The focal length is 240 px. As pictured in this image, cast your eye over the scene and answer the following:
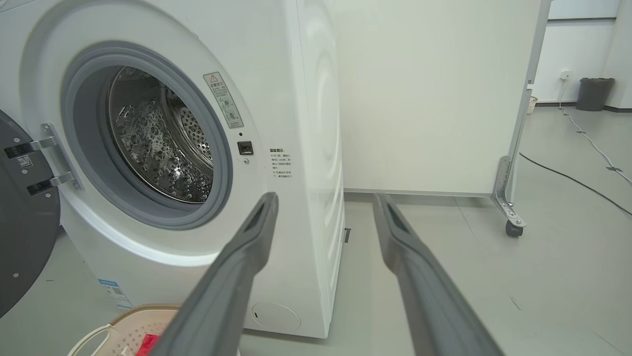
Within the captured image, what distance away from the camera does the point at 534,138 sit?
165.4 centimetres

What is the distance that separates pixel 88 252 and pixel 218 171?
0.432 meters

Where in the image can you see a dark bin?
[595, 92]

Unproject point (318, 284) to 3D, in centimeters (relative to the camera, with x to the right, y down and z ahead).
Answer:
(1.1, 17.5, 45.4)

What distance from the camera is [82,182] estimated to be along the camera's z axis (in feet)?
1.548

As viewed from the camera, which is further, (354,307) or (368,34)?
(368,34)

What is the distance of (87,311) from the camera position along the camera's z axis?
669 mm

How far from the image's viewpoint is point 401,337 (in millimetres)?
545

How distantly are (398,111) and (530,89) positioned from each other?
398mm

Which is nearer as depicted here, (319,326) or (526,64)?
(319,326)

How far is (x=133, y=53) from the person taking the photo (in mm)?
335

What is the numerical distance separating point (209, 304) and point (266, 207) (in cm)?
4.3

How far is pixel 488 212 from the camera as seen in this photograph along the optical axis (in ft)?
3.094

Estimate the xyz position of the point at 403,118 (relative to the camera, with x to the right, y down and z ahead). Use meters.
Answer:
(0.316, -0.252, 0.848)

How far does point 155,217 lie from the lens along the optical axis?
48.1 cm

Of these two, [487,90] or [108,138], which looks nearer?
[108,138]

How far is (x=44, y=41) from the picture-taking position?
0.350 m

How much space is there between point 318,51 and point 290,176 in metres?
0.234
